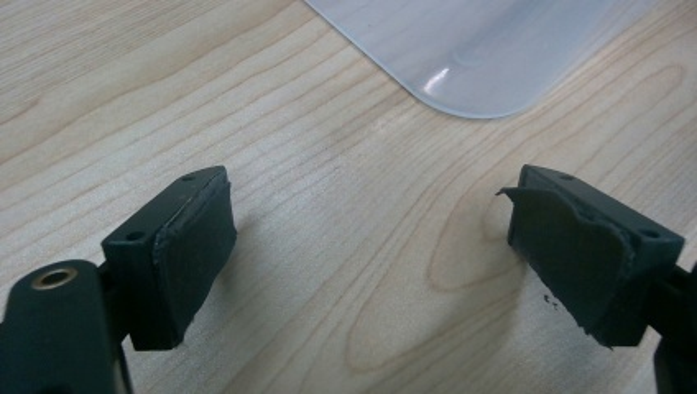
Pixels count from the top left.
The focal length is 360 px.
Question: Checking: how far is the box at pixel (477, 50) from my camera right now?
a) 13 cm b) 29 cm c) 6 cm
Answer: a) 13 cm

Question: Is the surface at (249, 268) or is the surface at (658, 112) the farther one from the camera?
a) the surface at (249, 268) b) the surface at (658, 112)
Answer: b) the surface at (658, 112)

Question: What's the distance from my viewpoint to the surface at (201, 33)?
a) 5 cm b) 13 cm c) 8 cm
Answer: b) 13 cm

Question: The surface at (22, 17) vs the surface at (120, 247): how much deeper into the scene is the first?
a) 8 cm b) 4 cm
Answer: a) 8 cm

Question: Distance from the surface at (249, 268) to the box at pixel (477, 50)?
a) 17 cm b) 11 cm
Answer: b) 11 cm

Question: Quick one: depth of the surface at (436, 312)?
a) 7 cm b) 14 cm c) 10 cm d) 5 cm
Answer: c) 10 cm

